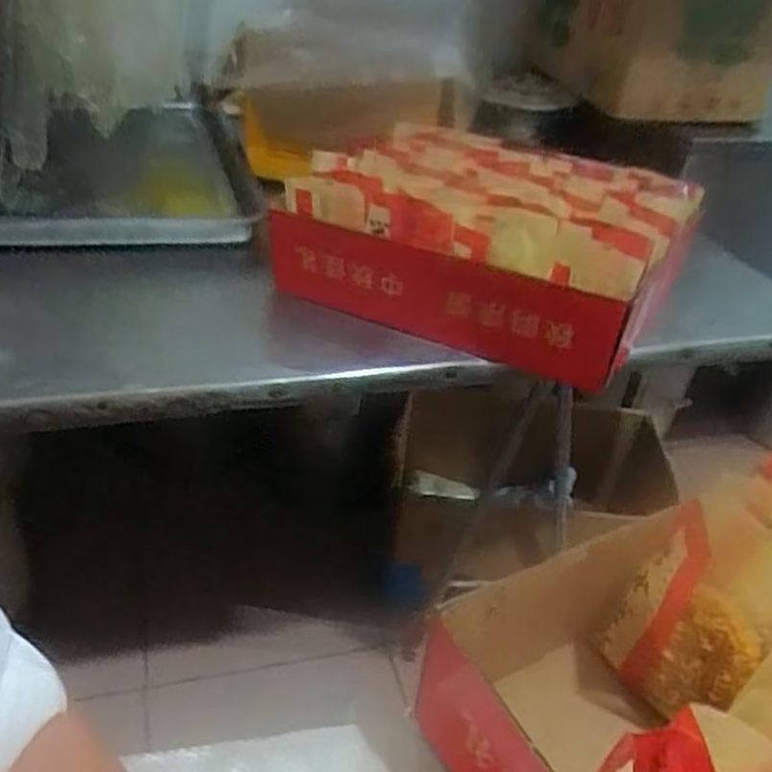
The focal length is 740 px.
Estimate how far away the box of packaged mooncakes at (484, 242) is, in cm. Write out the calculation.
Endpoints: (288, 179), (663, 297)
Actual size: about 45.1 cm
Apparent size = sqrt((663 - 288)^2 + (297 - 179)^2) = 393 px
Distance from the camera = focal length * actual size / apparent size = 740 * 45.1 / 393 = 84.9 cm
